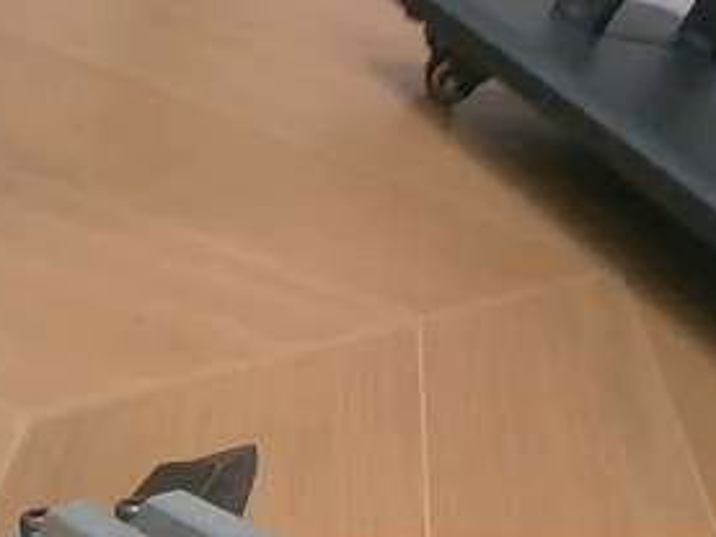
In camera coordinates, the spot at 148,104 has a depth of 545 mm.
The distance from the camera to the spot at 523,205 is 640 mm.
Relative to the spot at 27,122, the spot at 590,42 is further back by 224 mm.
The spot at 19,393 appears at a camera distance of 340 mm.
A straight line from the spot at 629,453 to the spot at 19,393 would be 262 mm long.
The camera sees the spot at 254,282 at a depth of 446 mm.
